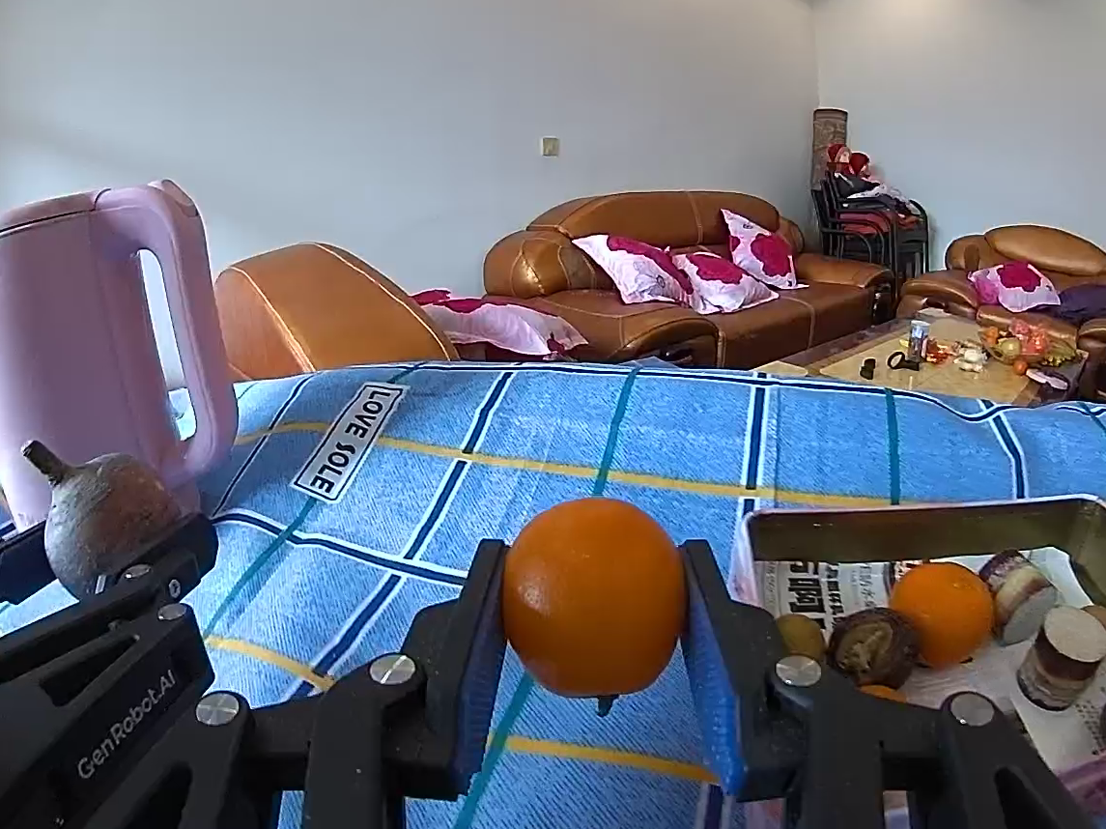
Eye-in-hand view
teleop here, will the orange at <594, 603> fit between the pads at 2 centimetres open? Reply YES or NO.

NO.

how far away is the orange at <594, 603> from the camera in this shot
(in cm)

9.7 centimetres.

